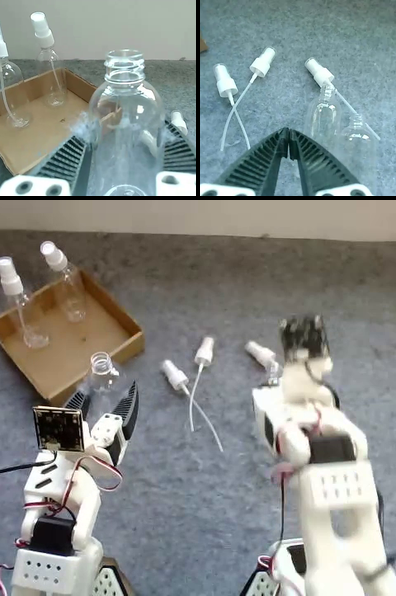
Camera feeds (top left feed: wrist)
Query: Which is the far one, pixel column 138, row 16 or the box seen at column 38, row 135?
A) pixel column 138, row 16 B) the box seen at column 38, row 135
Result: A)
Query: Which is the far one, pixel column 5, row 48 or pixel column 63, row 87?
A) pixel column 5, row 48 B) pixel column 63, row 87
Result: B)
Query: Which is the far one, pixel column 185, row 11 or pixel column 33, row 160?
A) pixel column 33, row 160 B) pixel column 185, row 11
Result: B)
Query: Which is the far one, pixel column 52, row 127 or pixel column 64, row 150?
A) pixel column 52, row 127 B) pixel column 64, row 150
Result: A)
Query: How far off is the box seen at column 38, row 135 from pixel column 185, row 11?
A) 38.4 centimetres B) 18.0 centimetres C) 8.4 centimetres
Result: A)
